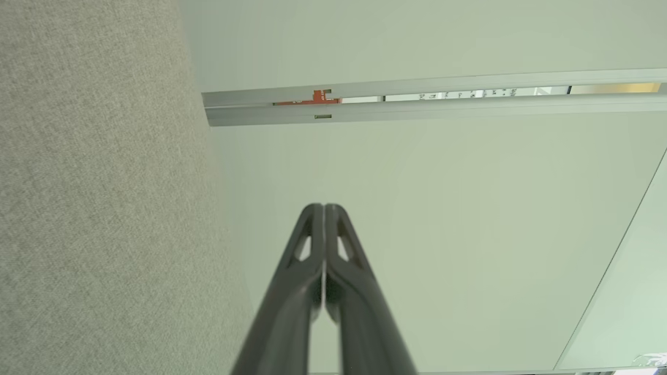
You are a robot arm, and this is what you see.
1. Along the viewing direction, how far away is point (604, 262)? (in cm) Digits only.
96.8
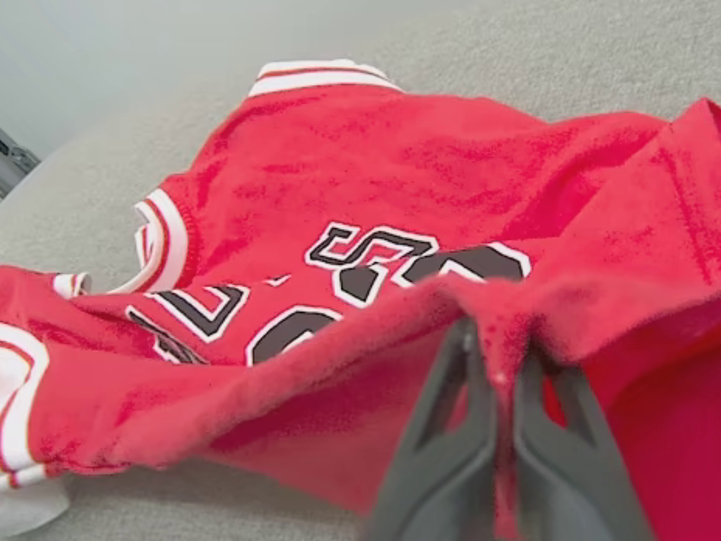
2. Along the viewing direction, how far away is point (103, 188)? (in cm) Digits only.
56.8
